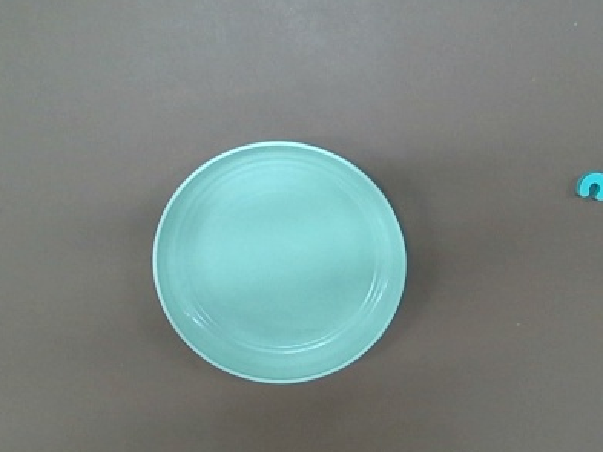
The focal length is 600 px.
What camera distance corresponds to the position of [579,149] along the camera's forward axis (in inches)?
18.45

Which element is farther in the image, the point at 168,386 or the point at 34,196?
the point at 168,386

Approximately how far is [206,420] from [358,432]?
135 mm

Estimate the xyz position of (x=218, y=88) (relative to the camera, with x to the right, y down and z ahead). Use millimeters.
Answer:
(-63, -105, 458)

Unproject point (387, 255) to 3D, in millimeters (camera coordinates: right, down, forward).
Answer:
(68, 23, 471)

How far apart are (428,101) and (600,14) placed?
0.143 meters

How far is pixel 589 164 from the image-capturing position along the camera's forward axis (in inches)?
18.56

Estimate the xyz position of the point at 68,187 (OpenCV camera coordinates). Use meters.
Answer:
(-0.184, -0.030, 0.474)

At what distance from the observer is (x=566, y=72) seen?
17.95 inches

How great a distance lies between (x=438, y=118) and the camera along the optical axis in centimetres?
46.3

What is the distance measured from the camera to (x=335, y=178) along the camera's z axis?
1.528ft

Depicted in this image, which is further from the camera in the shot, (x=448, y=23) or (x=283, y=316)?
(x=283, y=316)

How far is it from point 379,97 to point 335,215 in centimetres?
9.8

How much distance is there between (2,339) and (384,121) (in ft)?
1.198

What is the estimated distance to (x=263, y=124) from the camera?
0.464 meters

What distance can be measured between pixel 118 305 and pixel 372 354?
21.7cm

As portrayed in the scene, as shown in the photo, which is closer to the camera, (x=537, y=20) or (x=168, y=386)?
(x=537, y=20)

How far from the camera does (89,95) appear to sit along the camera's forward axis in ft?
1.505

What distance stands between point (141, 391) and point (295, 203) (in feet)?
0.701

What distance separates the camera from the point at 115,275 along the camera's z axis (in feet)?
1.607

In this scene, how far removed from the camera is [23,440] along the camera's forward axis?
20.58 inches
